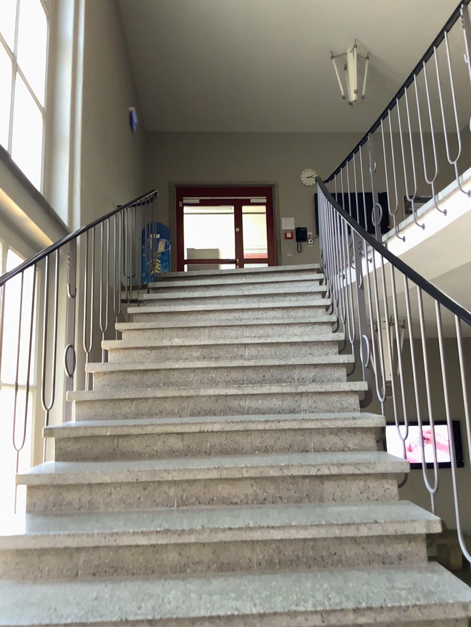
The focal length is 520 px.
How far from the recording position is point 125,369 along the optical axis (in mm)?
3152

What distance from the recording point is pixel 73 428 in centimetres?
261

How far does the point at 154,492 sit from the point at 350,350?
5.51 ft

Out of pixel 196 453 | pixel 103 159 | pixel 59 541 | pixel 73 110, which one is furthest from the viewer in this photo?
pixel 103 159

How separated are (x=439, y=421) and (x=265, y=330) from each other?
1909 mm

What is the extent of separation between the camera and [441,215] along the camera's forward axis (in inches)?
130

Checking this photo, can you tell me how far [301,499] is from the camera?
2109 mm

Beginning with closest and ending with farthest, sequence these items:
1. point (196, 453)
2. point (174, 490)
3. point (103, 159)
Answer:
1. point (174, 490)
2. point (196, 453)
3. point (103, 159)

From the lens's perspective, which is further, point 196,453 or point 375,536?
point 196,453

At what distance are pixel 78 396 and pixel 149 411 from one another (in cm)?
40

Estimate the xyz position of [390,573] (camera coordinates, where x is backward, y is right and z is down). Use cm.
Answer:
(-174, 52, 89)

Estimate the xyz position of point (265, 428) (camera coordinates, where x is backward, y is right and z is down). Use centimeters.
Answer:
(-250, 15, 59)

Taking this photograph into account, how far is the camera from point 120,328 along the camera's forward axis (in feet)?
12.5

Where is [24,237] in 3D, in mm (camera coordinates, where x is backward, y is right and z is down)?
(-3158, -1271, -419)

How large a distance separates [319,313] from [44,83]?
270 centimetres

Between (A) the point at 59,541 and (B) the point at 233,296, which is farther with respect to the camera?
(B) the point at 233,296

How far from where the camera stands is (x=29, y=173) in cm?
345

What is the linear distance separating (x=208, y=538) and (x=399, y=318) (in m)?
1.21

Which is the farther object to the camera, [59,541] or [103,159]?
[103,159]

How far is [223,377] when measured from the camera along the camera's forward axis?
9.90 ft

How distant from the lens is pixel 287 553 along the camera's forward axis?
5.95 ft

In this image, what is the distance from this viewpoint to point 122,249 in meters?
4.66

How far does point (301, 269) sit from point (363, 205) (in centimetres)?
86
